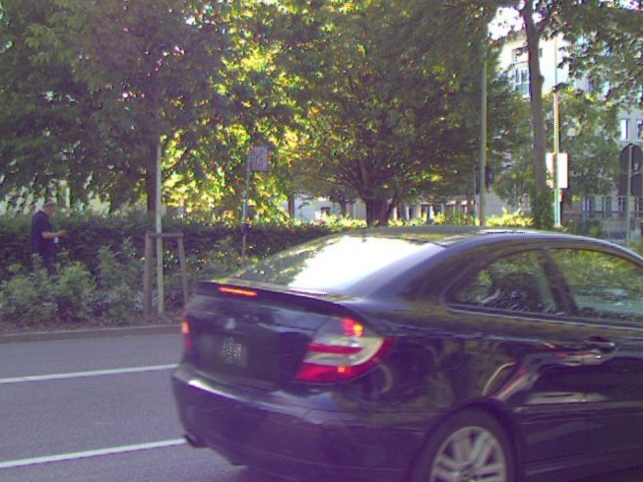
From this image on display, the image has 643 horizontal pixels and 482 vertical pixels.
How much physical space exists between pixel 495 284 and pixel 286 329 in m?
1.25

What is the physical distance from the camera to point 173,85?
14.9 metres

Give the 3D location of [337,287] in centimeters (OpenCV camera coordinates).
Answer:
(6, 19, 420)

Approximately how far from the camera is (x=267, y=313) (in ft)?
13.2

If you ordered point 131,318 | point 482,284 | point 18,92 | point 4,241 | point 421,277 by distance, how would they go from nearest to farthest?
point 131,318
point 482,284
point 421,277
point 4,241
point 18,92

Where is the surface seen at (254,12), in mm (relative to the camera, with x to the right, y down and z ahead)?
(-1660, -5341, 23292)

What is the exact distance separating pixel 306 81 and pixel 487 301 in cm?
1918

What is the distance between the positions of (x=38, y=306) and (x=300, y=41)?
43.6 ft

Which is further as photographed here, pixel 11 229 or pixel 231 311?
pixel 11 229

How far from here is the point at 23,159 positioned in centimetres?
2254

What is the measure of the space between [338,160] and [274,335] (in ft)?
83.8

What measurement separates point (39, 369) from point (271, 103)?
46.7 ft

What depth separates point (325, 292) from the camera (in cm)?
414

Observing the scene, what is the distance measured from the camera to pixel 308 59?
23.8m

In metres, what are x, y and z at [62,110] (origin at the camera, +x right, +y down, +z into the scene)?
(-5.87, -2.82, 21.26)

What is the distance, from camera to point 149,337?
14.9 ft

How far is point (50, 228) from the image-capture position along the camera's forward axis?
16.8 metres

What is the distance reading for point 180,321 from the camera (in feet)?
13.8

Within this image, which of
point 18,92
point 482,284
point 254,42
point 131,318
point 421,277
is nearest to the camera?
point 131,318

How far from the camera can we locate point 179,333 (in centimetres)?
421

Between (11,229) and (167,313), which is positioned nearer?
(167,313)

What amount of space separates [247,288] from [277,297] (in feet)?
0.99

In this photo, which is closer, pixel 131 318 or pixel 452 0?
pixel 131 318
